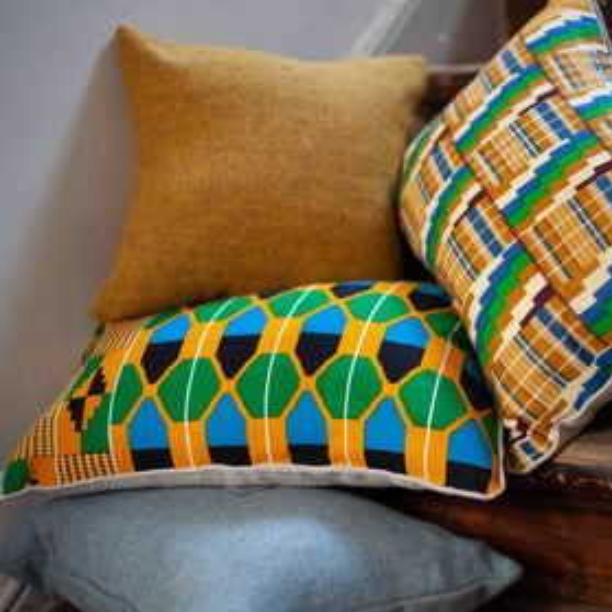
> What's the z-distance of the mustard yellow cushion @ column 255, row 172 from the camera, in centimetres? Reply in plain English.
In camera coordinates, the mustard yellow cushion @ column 255, row 172 has a depth of 186.1cm.
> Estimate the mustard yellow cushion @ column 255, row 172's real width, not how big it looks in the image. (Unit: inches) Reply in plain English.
The mustard yellow cushion @ column 255, row 172 is roughly 18.1in across.
